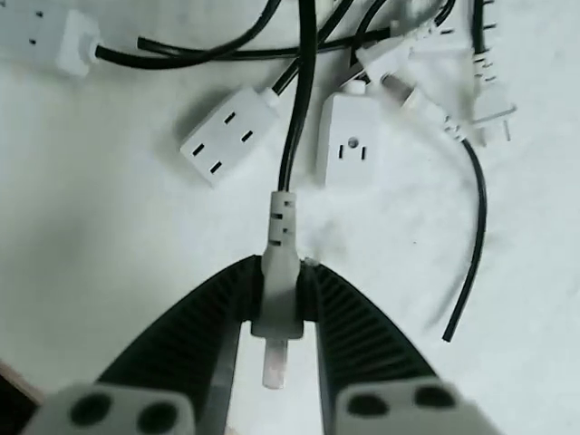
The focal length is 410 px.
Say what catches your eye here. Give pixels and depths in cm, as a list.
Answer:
- outlet sockets [227, 136]: 20.1 cm
- two-prong plug [276, 309]: 12.2 cm

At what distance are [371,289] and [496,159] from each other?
0.10 metres

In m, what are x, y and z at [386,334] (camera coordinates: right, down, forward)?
(0.021, 0.028, 0.098)

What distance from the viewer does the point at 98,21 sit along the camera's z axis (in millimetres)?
200

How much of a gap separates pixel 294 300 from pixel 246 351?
0.406 ft

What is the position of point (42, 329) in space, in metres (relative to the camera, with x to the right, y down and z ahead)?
(-0.136, 0.059, 0.217)

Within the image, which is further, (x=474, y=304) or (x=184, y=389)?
(x=474, y=304)

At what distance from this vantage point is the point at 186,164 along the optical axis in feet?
0.70

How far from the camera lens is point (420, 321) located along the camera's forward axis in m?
0.24

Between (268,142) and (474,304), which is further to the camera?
(474,304)

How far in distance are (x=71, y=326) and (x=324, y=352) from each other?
180mm

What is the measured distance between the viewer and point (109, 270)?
8.55 inches

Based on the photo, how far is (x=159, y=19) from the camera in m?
0.20

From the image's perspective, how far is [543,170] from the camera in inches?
9.50

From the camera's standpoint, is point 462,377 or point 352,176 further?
point 462,377

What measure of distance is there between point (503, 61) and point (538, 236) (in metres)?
0.10

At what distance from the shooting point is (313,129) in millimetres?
220

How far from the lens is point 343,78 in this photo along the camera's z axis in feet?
0.69
